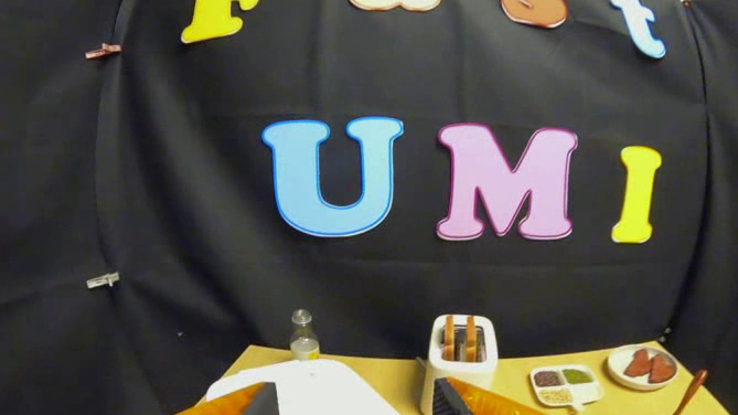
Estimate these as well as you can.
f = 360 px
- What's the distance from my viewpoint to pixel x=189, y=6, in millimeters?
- Approx. 795 mm
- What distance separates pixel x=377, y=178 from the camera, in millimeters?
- Approx. 838 mm
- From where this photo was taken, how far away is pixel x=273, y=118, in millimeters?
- Approx. 838 mm
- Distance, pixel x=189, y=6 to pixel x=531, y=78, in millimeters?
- Approx. 989 mm
